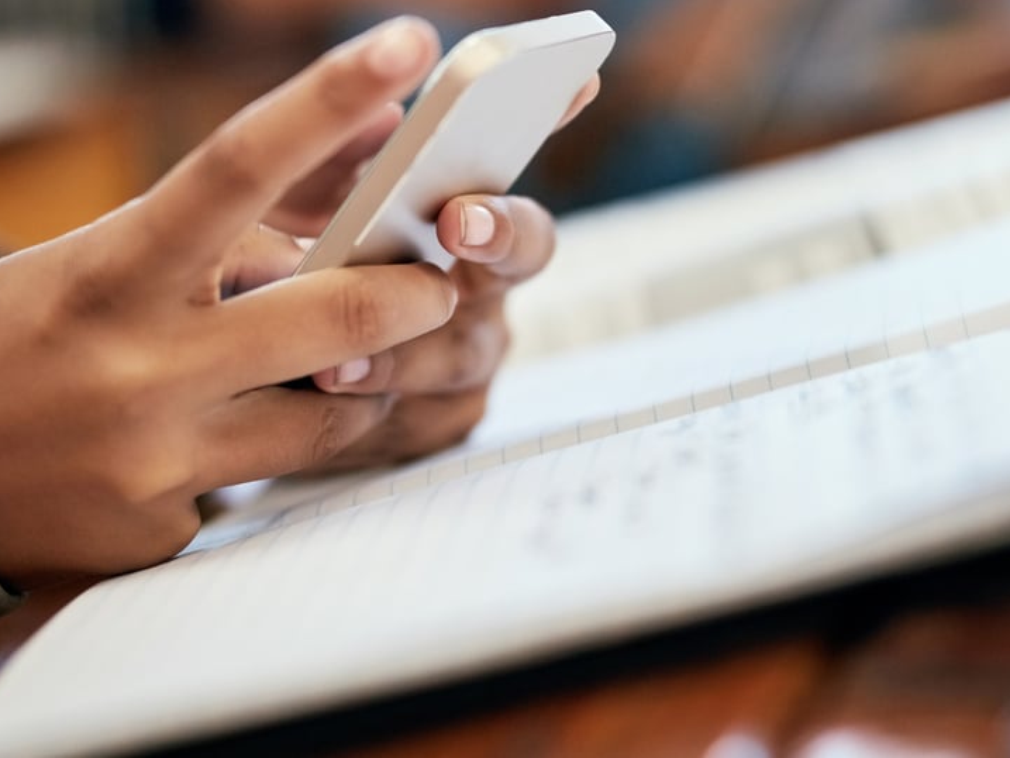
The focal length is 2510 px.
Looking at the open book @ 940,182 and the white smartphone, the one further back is the open book.
